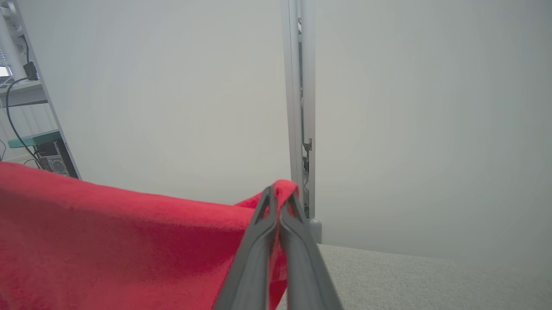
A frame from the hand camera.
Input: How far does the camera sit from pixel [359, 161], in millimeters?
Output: 544 millimeters.
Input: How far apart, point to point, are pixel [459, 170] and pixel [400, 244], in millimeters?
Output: 239 millimeters.
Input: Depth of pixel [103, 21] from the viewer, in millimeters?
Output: 640 millimeters.
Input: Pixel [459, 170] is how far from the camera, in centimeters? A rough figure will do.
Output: 48 centimeters.
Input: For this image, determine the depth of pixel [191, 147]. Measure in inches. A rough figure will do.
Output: 27 inches.
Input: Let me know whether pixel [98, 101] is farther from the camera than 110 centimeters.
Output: No.
